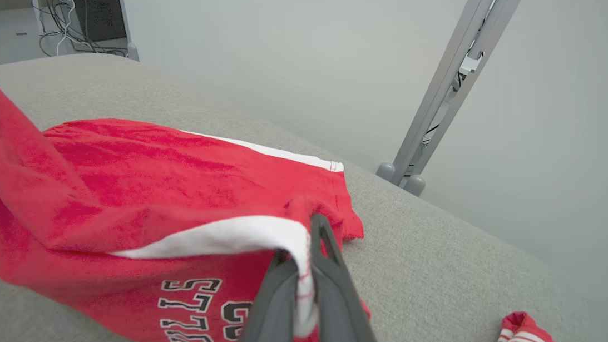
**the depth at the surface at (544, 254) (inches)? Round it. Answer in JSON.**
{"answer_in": 20}

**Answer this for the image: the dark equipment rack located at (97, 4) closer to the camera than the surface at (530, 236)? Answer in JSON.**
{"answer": false}

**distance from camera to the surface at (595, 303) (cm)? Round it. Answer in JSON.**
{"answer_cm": 29}

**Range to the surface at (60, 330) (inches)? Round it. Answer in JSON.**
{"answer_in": 6}

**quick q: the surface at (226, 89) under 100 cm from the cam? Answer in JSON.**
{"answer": true}

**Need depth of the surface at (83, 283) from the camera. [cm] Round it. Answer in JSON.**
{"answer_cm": 11}

